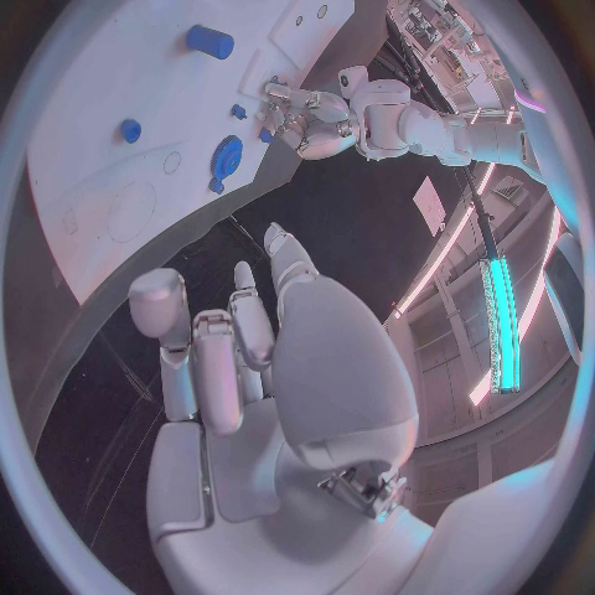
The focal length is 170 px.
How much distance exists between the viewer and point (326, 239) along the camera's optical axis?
1043 millimetres

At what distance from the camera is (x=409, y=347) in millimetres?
2210

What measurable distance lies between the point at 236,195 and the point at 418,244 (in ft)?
3.967

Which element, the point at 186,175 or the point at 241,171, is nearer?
the point at 186,175

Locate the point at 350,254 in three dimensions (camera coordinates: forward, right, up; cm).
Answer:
(104.9, 38.9, 22.6)

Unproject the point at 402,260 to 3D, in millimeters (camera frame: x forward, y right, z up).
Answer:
(1013, 782, 206)

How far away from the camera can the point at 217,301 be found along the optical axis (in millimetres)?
812

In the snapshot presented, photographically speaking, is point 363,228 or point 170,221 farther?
point 363,228

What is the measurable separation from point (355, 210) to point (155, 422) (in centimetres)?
137.4

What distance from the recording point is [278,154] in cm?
41.2

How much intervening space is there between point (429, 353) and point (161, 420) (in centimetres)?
320.5

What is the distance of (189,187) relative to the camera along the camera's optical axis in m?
0.195

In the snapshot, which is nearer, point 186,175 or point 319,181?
point 186,175

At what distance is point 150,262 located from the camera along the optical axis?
209 mm

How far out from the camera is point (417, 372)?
2110mm

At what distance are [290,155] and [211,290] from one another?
2.060ft

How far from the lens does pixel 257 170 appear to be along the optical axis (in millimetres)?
373
